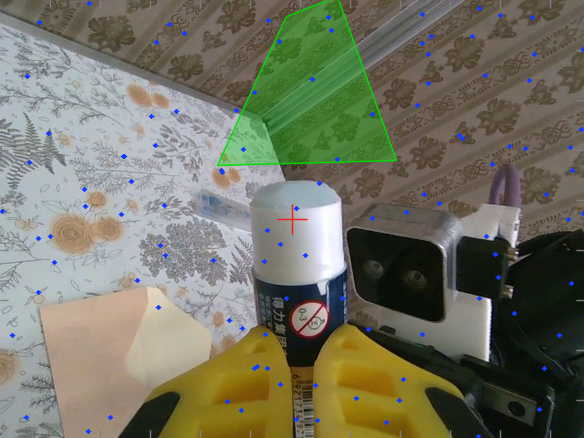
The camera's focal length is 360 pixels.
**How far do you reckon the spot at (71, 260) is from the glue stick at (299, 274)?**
38.0 cm

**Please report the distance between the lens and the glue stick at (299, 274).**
7.8 cm

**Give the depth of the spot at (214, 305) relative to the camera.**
50.1 cm

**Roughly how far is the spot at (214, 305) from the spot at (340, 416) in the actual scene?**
46.9 cm

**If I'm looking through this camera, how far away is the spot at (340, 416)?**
5.7 cm

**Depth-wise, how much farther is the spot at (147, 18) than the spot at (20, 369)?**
22.6 cm

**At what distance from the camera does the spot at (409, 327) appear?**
17.6 cm

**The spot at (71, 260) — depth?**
37.3 cm

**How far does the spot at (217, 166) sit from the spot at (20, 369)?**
41.3 cm

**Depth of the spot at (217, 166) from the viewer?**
63.7 cm

